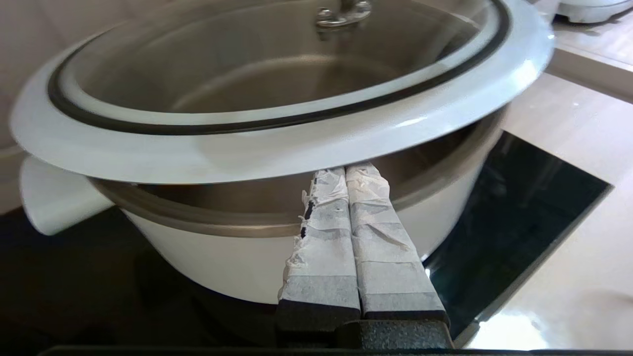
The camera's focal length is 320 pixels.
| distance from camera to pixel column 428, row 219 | 19.2cm |
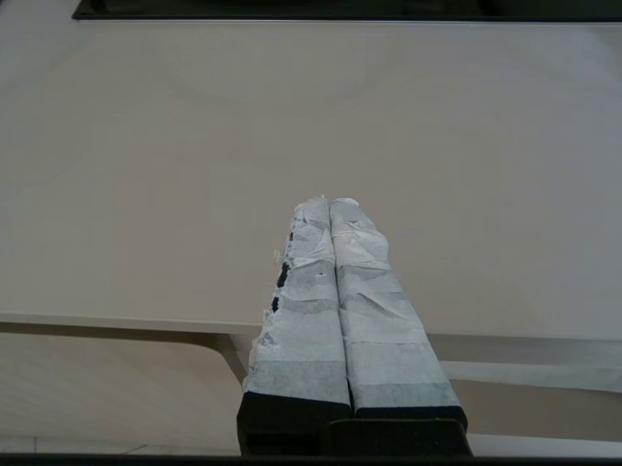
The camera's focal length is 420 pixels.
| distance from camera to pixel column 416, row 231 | 26.3cm |
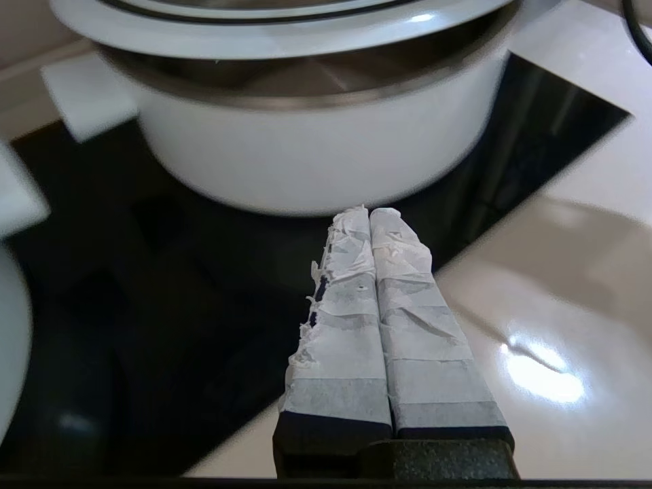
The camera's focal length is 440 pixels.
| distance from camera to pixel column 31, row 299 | 31.5cm |
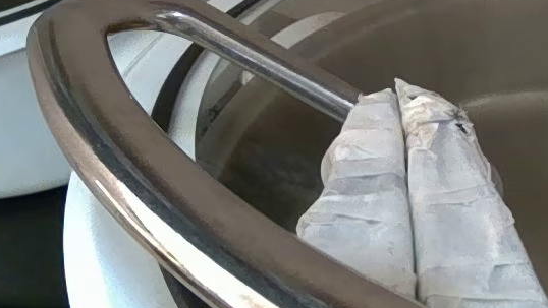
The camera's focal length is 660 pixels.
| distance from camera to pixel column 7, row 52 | 35.5cm |
